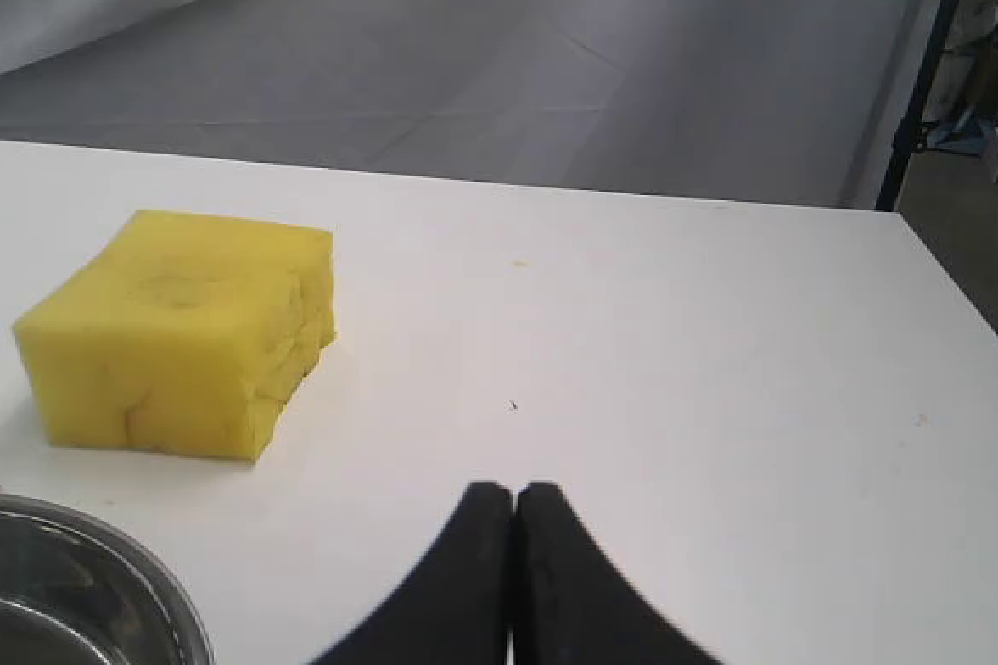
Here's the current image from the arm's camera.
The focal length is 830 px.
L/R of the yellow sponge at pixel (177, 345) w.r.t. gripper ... Left.
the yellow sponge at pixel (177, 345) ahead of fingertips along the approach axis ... 24.2 centimetres.
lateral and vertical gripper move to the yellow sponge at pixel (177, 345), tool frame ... Left by 13.9 centimetres / down by 5.0 centimetres.
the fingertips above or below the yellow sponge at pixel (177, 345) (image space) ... Below.
